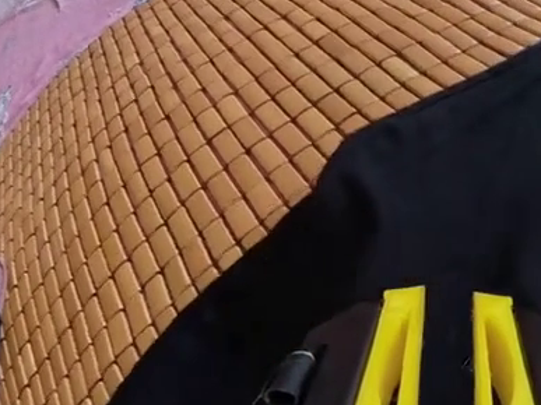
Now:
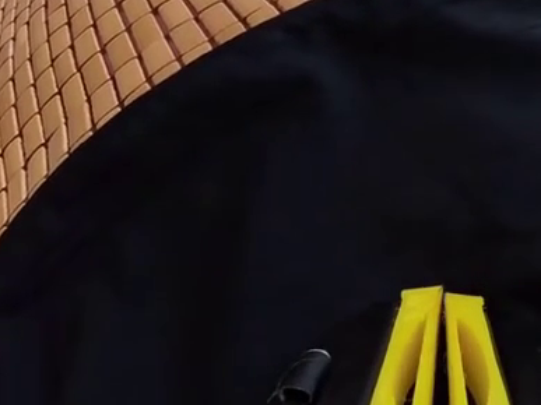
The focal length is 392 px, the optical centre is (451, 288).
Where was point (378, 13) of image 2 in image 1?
[455, 163]
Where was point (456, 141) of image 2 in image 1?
[532, 273]
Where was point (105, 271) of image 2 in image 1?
[260, 391]
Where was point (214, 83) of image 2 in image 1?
[333, 234]
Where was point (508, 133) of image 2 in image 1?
out of view
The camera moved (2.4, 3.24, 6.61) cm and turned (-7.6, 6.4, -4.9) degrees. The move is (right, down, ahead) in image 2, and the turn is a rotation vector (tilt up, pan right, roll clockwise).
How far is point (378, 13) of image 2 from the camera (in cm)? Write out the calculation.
Match in image 1: (455, 163)
Lens distortion: too large to triangulate
Depth: about 18.9 cm
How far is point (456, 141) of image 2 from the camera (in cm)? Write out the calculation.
Match in image 1: (532, 273)
Lens distortion: too large to triangulate
Depth: about 18.6 cm
